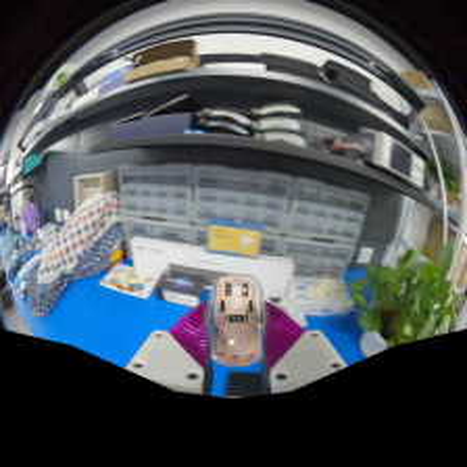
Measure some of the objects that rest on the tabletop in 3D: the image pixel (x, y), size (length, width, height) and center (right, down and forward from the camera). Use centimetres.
1. black box: [174, 286]; [14.0, 8.1, 5.5]; [-16.2, 17.8, 53.0] cm

